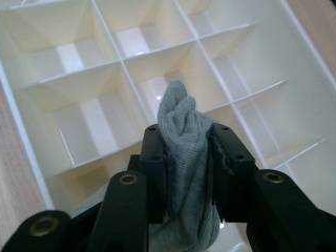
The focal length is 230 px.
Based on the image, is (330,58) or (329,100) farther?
(330,58)

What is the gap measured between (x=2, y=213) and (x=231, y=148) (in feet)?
0.558

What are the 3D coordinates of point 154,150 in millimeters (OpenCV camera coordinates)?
(-4, 8, 78)

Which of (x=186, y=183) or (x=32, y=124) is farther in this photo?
(x=32, y=124)

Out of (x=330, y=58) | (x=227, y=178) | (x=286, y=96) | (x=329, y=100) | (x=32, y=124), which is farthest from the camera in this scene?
(x=330, y=58)

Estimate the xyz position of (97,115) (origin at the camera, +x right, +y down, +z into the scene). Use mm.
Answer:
(-59, -9, 192)

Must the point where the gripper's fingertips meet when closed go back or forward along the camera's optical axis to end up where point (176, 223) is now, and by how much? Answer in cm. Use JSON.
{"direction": "back", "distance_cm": 2.7}

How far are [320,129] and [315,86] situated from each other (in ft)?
0.116

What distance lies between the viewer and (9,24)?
0.161m

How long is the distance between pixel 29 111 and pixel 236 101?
140 millimetres

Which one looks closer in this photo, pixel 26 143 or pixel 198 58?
pixel 26 143

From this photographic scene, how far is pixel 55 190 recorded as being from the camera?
0.116 metres

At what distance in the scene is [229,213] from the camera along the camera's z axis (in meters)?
0.073

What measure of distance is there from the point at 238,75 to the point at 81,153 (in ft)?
0.554

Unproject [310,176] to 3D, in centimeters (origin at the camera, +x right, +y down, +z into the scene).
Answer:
(12.7, 4.5, 20.4)

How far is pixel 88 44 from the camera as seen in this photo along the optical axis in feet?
0.677

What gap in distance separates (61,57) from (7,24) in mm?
45

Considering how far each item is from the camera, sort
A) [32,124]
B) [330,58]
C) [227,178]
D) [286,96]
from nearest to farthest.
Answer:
[227,178] < [32,124] < [286,96] < [330,58]

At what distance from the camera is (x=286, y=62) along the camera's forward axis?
0.618ft

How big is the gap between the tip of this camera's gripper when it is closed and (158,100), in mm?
102

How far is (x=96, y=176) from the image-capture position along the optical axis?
0.588 ft

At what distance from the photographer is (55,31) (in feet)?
0.601

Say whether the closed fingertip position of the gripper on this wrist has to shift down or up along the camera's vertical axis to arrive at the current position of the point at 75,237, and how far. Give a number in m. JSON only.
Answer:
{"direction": "down", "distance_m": 0.021}

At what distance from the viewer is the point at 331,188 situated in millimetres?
190

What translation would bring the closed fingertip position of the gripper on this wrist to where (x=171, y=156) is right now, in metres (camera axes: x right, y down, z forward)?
(-0.007, 0.005, -0.028)

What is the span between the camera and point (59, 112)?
18.4 cm

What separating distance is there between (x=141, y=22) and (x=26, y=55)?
106 mm
